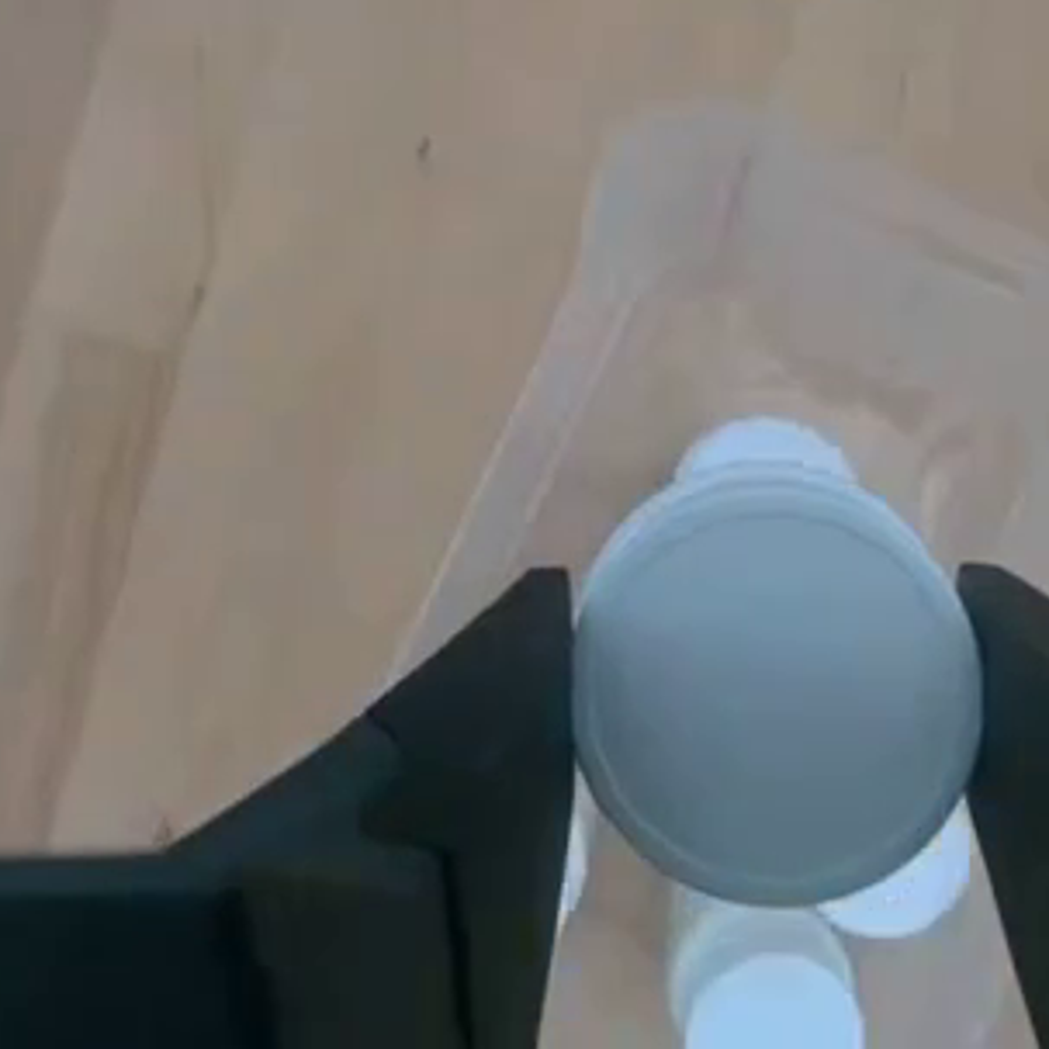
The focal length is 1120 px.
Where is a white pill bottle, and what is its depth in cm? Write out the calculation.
Location: (777, 687)
Edges: (616, 530), (925, 838)
Size in the image = √((925 − 616)² + (838 − 530)²) = 436 px
Real size ≈ 3.6 cm
Distance = focal length × real size ÷ size in the image = 1120 × 3.6 ÷ 436 = 9.2 cm
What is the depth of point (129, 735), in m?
0.310
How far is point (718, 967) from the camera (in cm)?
23.2
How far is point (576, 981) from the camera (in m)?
0.300
